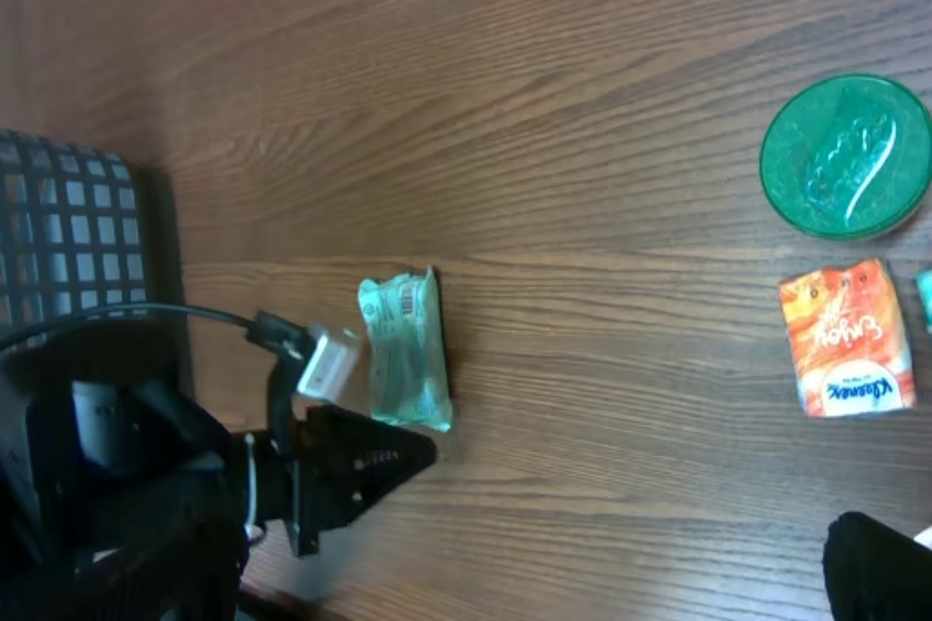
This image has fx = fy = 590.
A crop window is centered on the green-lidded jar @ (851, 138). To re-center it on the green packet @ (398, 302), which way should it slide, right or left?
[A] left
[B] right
A
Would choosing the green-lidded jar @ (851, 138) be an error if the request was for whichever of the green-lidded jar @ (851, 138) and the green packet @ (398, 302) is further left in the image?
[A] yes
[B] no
A
